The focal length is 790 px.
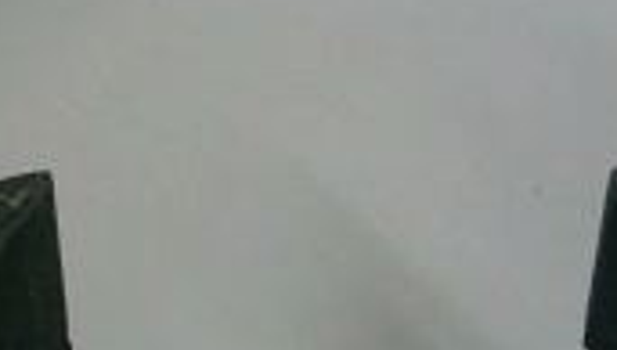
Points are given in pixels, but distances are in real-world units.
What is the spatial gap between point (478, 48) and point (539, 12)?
0.018 m

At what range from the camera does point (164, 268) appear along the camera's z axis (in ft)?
0.561

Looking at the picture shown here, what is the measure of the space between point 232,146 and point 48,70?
6.3cm

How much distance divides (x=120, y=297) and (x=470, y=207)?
0.078 meters

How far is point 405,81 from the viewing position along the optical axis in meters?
0.190

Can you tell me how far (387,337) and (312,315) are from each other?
0.016 meters

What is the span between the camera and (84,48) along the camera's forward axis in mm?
217

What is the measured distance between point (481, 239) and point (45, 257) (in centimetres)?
9.5

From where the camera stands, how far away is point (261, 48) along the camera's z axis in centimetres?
20.5

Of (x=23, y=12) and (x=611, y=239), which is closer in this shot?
(x=611, y=239)

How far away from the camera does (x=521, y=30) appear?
0.193 meters

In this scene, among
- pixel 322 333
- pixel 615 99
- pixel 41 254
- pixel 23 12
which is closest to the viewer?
pixel 41 254

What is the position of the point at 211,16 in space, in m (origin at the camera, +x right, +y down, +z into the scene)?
(-0.027, -0.043, 0.215)

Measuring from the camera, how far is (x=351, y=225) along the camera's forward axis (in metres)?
0.169

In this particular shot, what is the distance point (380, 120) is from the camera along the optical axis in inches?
7.27

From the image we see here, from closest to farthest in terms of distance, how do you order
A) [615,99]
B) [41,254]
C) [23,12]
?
[41,254], [615,99], [23,12]

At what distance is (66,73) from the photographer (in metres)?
0.213

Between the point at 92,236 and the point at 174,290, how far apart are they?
1.06 inches

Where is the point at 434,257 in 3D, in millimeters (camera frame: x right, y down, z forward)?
(26, 17, 161)

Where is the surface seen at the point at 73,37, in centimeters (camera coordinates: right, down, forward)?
(-6.6, -3.8, 22.1)

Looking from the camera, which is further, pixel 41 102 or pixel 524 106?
pixel 41 102

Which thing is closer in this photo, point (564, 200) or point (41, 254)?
point (41, 254)

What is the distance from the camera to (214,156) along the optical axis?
18.7 cm
